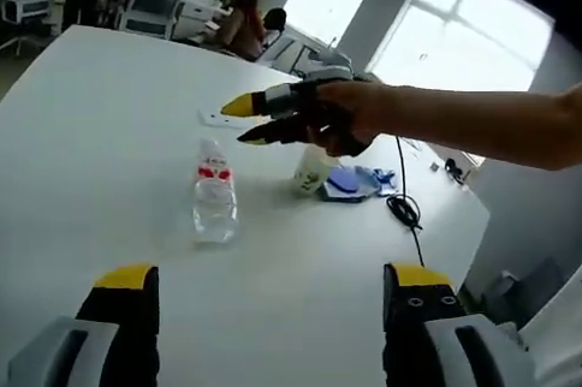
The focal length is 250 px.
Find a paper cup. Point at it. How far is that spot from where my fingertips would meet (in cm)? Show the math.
Where the fingertips would meet: at (266, 254), depth ≈ 12.4 cm
Paper cup: at (314, 170), depth ≈ 46.0 cm
Forward = object depth − fingertip depth = 46.0 − 12.4 = 33.6 cm
Right of the fingertips ≈ 8.1 cm
Down from the fingertips ≈ -2.7 cm
Total distance = √(forward² + right² + down²) = √(33.6² + 8.1² + (-2.7)²) = 34.7 cm
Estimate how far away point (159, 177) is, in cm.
34.8
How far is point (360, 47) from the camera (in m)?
2.94
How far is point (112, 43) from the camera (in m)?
0.65
